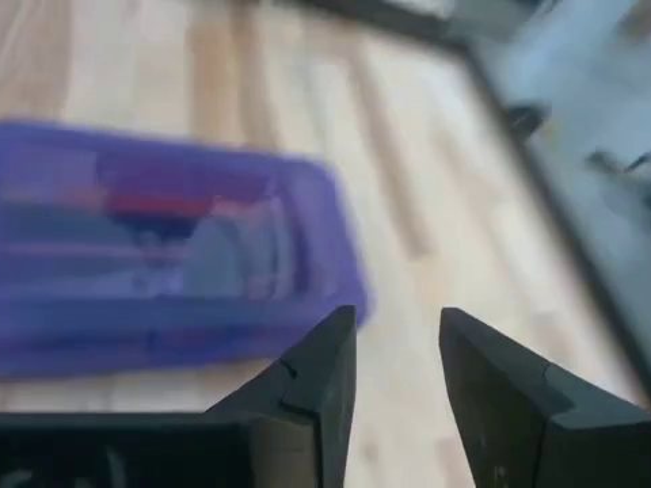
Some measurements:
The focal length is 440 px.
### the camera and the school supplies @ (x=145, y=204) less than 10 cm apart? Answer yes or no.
no

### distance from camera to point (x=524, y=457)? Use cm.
6.2

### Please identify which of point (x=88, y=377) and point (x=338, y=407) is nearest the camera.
point (x=338, y=407)

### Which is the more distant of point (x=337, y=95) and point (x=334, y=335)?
point (x=337, y=95)

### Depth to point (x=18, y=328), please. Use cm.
19.5

